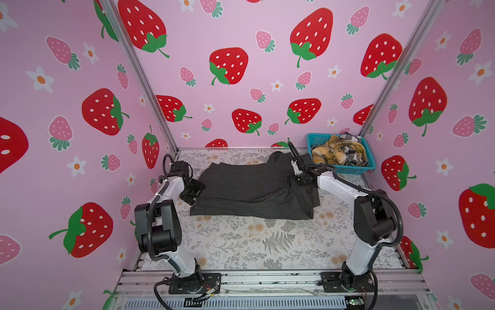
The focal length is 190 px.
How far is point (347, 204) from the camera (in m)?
0.57
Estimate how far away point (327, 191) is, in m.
0.64
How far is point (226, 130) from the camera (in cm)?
116.7
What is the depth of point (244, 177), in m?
1.07
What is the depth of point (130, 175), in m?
0.83
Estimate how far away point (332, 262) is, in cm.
81.0
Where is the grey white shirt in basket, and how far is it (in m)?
(353, 158), 1.005 m
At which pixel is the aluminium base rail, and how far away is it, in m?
(128, 286), 0.761 m
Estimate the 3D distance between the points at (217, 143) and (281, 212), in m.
0.63
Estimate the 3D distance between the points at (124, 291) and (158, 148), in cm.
68.2
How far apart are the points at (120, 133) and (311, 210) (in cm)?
91.9
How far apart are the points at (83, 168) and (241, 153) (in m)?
0.77
